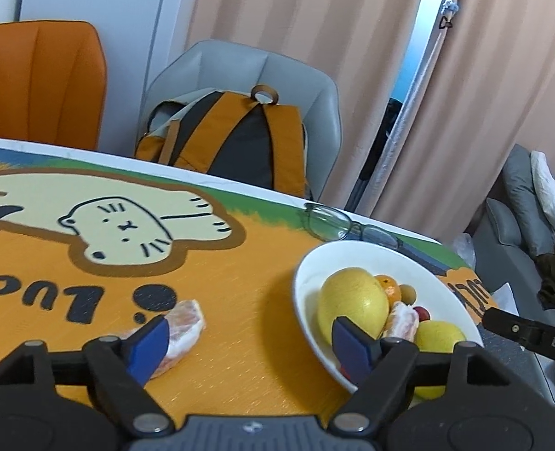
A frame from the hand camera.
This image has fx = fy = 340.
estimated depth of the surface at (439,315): 32.9 centimetres
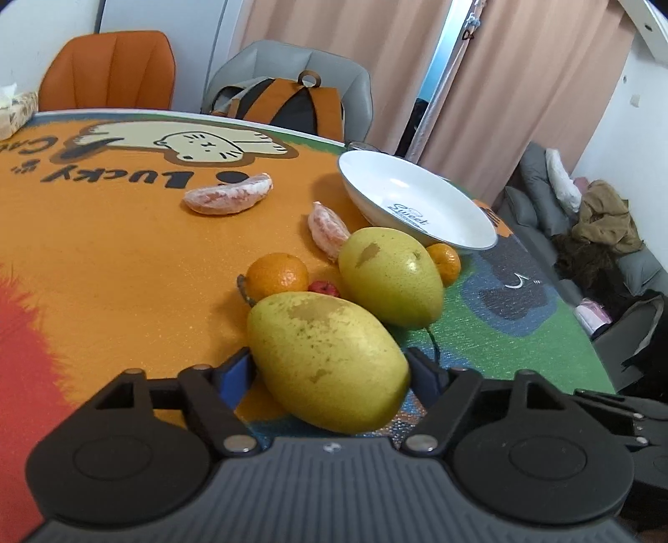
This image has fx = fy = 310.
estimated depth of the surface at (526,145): 167.0 centimetres
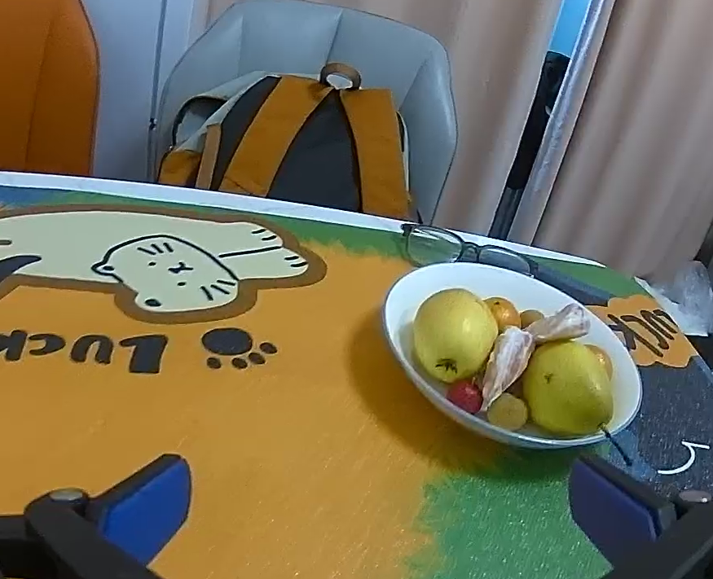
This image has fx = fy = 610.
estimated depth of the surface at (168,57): 107.8 centimetres
